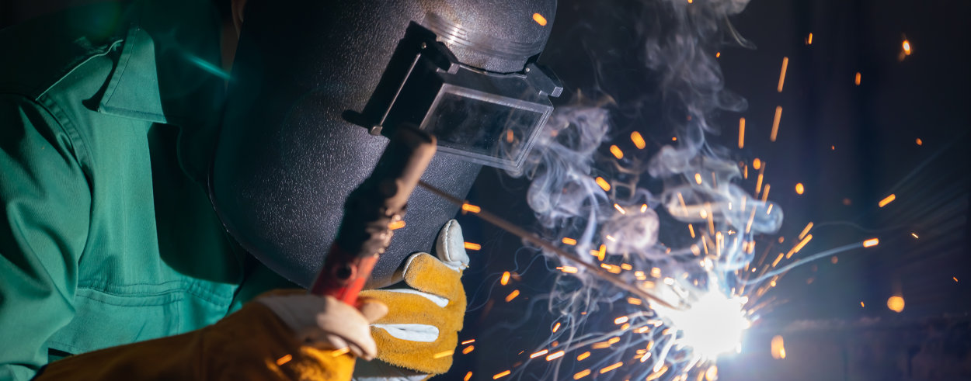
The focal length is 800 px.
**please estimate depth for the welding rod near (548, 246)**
24.1 in

